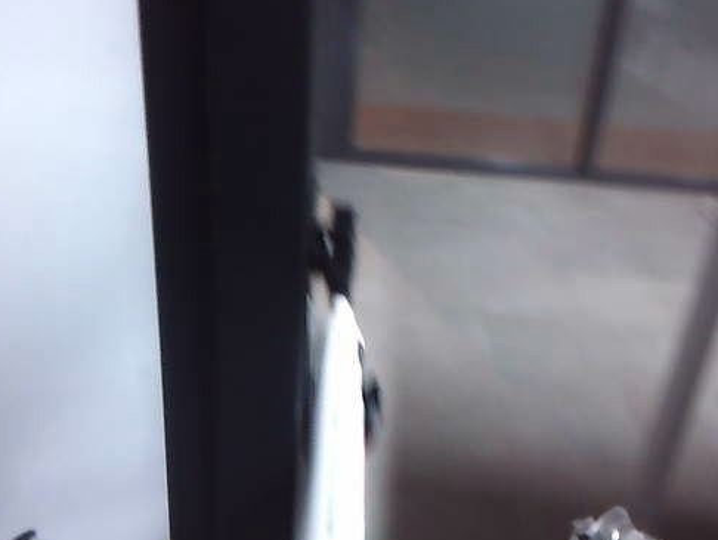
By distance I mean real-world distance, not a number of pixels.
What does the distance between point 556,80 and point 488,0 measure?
0.422m

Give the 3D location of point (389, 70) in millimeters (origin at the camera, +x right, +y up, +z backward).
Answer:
(119, 784, -2650)

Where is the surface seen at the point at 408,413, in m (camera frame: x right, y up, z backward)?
(0.115, -0.332, -1.550)

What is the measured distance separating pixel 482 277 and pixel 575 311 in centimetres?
30.9

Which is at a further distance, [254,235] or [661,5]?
[661,5]

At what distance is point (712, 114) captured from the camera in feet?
8.999

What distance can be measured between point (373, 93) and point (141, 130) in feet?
8.610

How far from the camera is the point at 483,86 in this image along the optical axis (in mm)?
2684

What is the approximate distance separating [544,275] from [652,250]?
1.681 feet

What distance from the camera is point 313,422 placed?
180 mm

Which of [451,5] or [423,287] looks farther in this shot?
[451,5]

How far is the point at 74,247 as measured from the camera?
0.561 feet

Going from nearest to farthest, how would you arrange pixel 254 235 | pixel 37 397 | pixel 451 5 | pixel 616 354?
pixel 254 235
pixel 37 397
pixel 616 354
pixel 451 5

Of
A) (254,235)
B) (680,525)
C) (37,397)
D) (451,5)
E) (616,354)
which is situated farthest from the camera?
(451,5)

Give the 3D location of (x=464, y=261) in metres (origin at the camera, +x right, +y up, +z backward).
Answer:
(0.353, 0.030, -2.237)

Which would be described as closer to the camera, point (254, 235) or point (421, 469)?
point (254, 235)

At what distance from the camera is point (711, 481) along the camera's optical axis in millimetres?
1431

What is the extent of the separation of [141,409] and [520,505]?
127.8 centimetres

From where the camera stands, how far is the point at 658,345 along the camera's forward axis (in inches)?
73.35

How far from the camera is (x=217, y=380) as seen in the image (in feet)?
0.575

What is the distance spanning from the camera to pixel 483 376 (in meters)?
1.688

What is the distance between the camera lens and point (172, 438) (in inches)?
7.72

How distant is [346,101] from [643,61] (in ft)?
3.863
